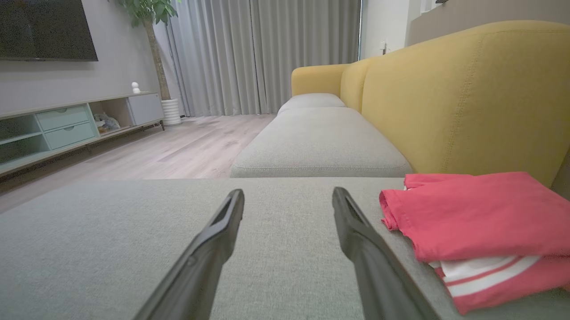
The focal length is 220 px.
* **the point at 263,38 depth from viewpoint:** 3.23 m
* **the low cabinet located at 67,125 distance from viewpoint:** 1.71 m
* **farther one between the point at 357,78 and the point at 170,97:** the point at 170,97
